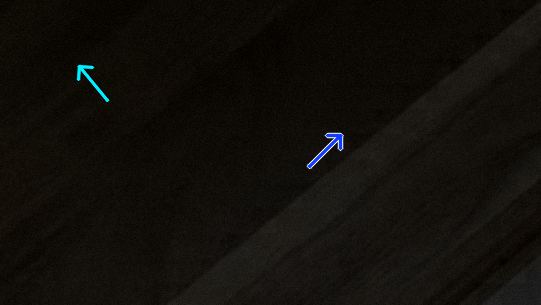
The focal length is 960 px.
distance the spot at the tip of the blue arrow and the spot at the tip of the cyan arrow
13.1 centimeters.
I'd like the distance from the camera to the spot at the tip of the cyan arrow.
46.0 centimeters.
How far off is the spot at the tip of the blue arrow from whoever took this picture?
46.4 centimeters.
